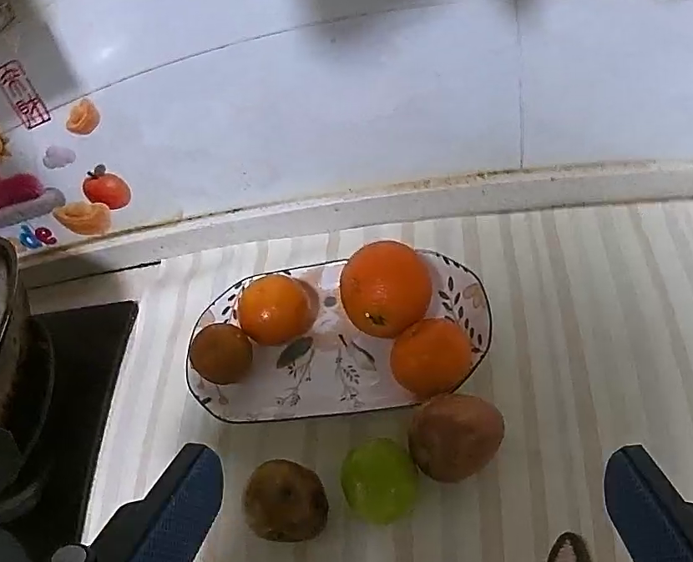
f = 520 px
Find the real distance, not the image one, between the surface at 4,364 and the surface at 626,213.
My estimate is 620 mm.
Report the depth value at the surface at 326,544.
Close to 360 mm.
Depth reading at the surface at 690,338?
Close to 379 mm.
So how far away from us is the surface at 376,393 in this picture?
Maybe 417 mm.
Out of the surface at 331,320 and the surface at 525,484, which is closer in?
The surface at 525,484, it seems.
